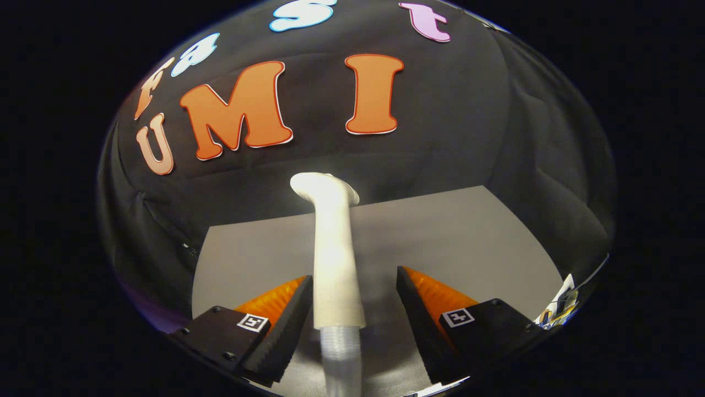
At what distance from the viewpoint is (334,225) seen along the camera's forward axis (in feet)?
0.61

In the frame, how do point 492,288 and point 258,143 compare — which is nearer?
point 492,288

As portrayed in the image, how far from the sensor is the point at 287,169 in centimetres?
57.3

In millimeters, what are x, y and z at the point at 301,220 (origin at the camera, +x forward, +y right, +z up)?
(250, -80, -24)

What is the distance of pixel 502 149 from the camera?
2.040ft

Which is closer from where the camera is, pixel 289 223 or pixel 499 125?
pixel 289 223

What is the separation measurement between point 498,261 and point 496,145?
0.80 metres

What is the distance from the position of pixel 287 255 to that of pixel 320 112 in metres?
0.47

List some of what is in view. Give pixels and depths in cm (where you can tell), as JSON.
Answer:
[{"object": "white steamer handle", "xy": [334, 259], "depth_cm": 15.1}, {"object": "flat gray table", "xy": [468, 242], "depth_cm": 21.5}, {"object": "ribbed clear hose", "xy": [342, 358]}]

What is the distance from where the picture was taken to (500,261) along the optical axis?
0.18 metres

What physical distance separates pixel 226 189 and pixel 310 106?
456mm

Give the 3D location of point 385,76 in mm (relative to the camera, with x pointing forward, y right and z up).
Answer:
(412, 86, 457)

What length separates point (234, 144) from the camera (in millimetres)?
445

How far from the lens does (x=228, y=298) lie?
0.463 ft

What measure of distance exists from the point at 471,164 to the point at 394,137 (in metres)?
0.44

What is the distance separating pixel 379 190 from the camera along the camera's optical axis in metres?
0.75

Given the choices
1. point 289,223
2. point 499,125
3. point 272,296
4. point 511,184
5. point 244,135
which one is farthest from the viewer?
point 511,184

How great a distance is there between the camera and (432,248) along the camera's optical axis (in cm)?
21.2
